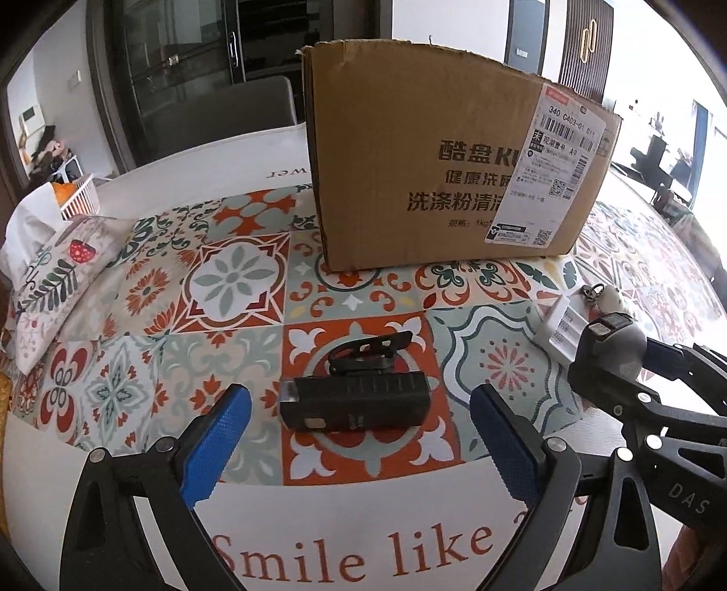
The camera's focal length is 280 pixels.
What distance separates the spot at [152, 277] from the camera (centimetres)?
approx. 21.2 cm

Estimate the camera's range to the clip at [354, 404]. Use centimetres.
approx. 12.1 cm

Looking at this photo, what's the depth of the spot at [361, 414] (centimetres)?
approx. 12.1 cm

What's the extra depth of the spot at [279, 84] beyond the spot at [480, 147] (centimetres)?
approx. 32.1 cm

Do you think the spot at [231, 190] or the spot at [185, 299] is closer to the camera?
the spot at [185, 299]

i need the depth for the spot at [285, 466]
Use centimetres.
approx. 12.6 cm

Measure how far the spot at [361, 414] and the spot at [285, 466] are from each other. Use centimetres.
approx. 5.3 cm

